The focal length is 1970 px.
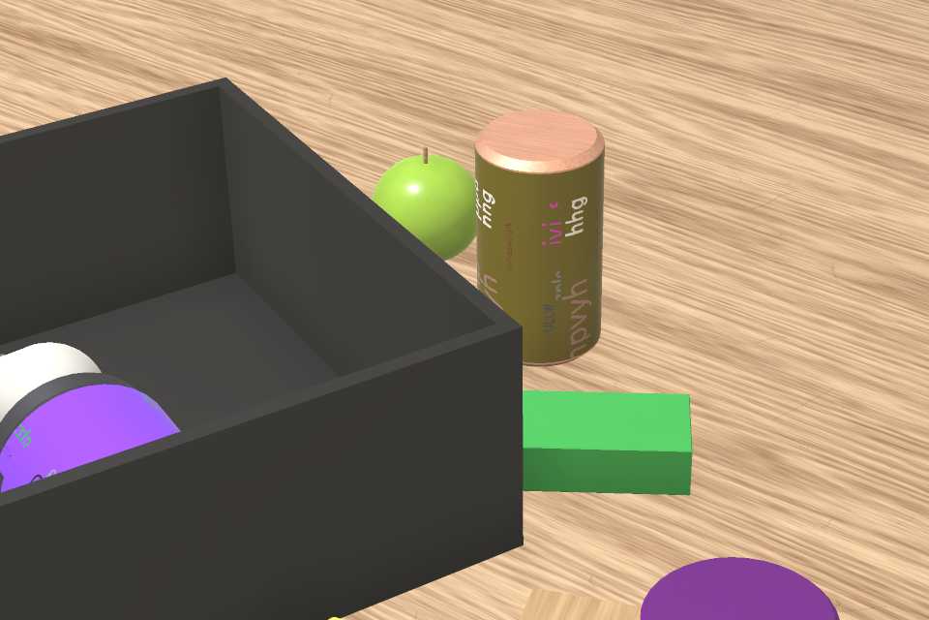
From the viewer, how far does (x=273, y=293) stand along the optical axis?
42.57 inches

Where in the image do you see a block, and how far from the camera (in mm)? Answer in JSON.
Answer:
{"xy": [607, 442], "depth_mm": 938}

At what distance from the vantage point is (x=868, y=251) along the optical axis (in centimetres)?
113.7

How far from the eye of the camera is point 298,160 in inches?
39.17

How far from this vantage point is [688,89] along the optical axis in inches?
52.06

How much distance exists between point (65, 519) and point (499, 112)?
59.6 cm

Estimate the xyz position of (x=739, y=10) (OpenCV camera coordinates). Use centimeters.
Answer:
(20.0, -21.8, 143.3)

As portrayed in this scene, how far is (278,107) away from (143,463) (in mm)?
569

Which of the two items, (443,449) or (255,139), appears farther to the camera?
(255,139)

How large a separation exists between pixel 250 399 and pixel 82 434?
0.181m

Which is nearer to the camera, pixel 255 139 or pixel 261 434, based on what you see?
pixel 261 434

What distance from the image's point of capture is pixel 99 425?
2.776ft

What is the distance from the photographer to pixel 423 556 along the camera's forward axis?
2.900ft

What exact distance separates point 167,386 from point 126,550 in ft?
0.795

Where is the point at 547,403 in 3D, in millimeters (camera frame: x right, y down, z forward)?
(41, 46, 966)

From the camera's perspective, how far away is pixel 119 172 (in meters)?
1.054

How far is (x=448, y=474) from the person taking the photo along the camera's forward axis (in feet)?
2.850

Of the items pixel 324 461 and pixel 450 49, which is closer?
pixel 324 461
